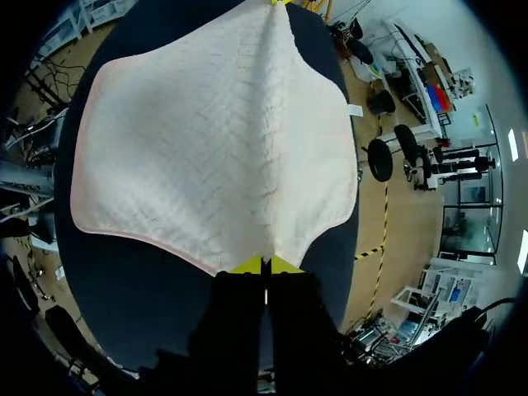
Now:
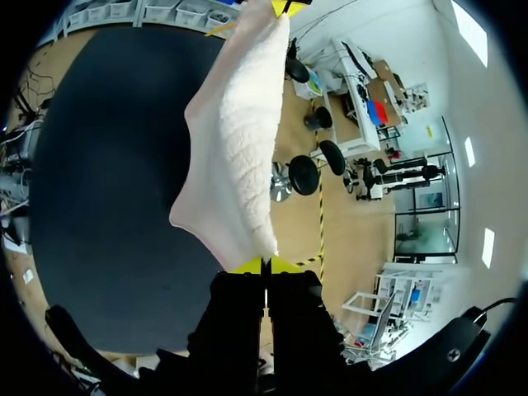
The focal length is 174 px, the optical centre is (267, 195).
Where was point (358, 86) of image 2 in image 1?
[417, 69]
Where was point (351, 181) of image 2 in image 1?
[411, 168]
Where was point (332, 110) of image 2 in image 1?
[392, 94]
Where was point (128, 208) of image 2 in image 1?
hidden
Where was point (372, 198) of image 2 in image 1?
[428, 188]
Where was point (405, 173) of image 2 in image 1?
[459, 163]
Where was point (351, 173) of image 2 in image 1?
[410, 161]
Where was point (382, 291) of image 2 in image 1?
[426, 287]
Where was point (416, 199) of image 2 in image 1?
[461, 192]
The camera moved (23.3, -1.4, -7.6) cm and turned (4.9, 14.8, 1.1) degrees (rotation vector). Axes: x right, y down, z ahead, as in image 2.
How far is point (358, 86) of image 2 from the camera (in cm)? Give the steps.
Match in image 1: (417, 69)
Lens distortion: too large to triangulate
Estimated depth ≈ 145.9 cm
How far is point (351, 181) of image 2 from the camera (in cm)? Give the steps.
Match in image 1: (411, 168)
Lens distortion: too large to triangulate
Estimated depth ≈ 238.1 cm
